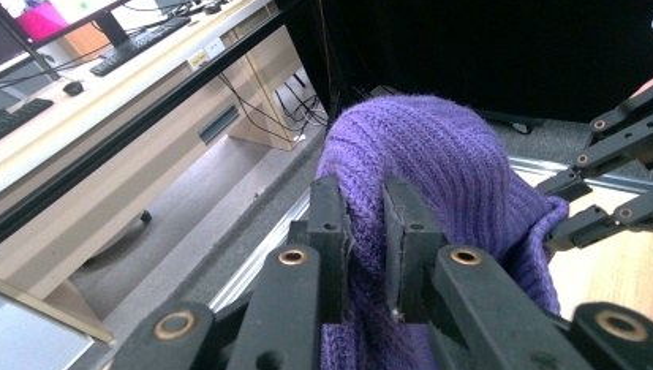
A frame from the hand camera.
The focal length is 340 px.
Tell me how far it is between the desk near (108, 97) and the point at (214, 263).
About 0.72 meters
The knit near (432, 160) and the point at (79, 317): distance?
About 1.56 meters
Of the knit near (432, 160) and the point at (214, 263), which has the smaller depth?
The knit near (432, 160)
